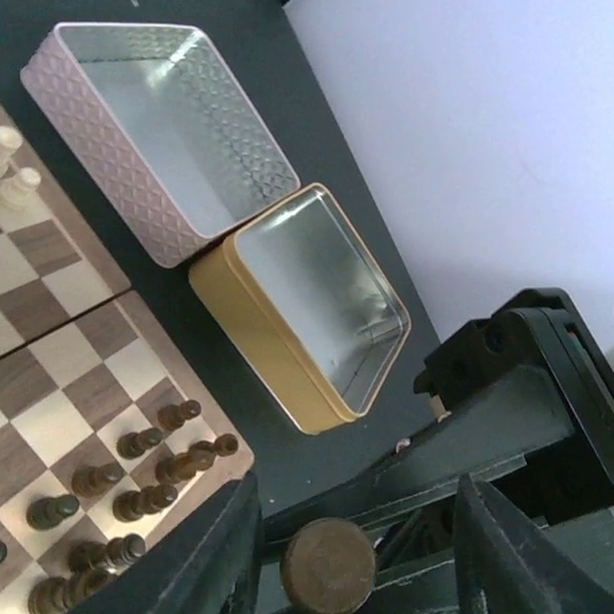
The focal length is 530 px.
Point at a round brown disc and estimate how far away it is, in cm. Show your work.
Position in the image: (329, 560)
Edge pixels: (281, 569), (375, 569)
Size in pixels = 375 − 281 = 94 px
Real size ≈ 1.6 cm
Distance from the camera = focal length × real size ÷ size in pixels = 530 × 1.6 ÷ 94 = 9.0 cm
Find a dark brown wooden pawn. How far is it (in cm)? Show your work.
Position in the image: (132, 446)
Edge pixels: (116, 449), (163, 437)
Size in pixels = √((163 − 116)² + (449 − 437)²) = 49 px
Real size ≈ 2.8 cm
Distance from the camera = focal length × real size ÷ size in pixels = 530 × 2.8 ÷ 49 = 30.3 cm
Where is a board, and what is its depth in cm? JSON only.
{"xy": [7, 281], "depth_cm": 28.0}
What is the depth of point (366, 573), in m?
0.087
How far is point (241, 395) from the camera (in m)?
0.416
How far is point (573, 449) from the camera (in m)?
0.124
